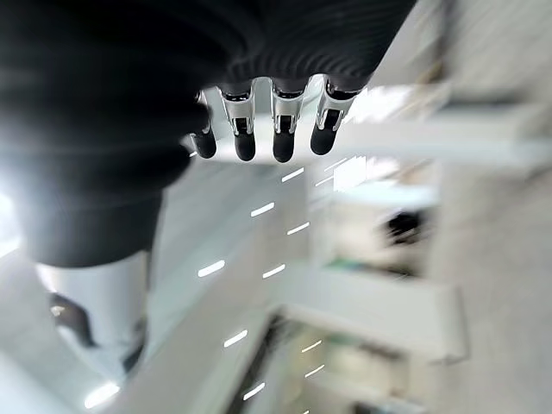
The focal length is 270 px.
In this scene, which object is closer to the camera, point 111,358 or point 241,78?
point 241,78

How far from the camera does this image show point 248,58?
0.08 m

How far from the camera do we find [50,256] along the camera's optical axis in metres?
0.08

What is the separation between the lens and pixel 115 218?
6.7cm

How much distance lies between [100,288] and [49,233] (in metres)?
0.03

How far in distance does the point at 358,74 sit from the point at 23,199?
10.4 centimetres

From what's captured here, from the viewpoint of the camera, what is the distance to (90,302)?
100 millimetres

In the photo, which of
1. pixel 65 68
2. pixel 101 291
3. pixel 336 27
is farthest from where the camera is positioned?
pixel 101 291

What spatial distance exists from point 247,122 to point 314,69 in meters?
0.07

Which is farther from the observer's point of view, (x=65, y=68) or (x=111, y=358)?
(x=111, y=358)

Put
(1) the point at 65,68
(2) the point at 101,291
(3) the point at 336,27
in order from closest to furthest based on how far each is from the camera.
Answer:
(1) the point at 65,68 → (3) the point at 336,27 → (2) the point at 101,291

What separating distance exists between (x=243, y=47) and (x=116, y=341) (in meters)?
0.12

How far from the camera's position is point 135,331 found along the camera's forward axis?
0.13 m

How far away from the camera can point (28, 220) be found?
0.07 metres

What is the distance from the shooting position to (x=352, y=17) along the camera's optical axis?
0.07 meters

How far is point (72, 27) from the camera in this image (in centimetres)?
4.0

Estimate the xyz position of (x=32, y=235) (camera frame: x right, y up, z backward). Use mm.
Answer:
(-62, -4, -73)

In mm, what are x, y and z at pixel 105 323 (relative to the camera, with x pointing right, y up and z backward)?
(-64, -42, -110)

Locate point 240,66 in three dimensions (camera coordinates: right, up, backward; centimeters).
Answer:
(-0.7, 4.7, -8.3)

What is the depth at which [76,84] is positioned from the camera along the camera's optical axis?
45 mm

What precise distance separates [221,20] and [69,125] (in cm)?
3.6

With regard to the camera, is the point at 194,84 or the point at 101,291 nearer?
the point at 194,84

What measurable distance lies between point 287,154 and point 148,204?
0.13 m
